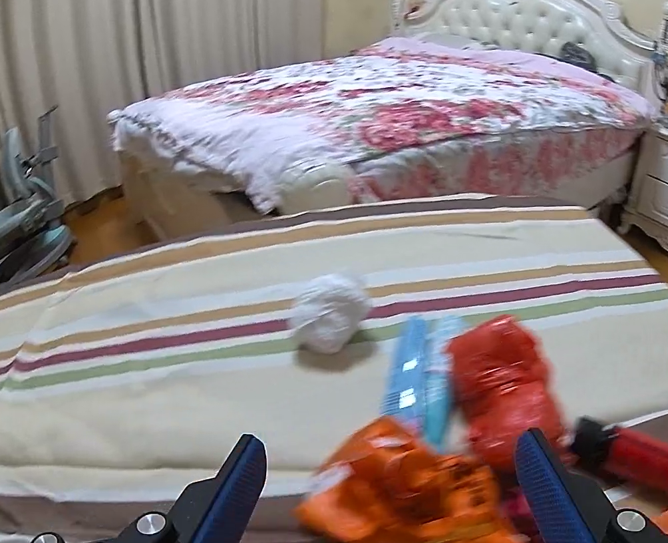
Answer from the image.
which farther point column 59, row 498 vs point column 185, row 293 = point column 185, row 293
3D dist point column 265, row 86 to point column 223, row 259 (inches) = 41.2
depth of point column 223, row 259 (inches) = 13.2
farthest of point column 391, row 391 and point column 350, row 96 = point column 350, row 96
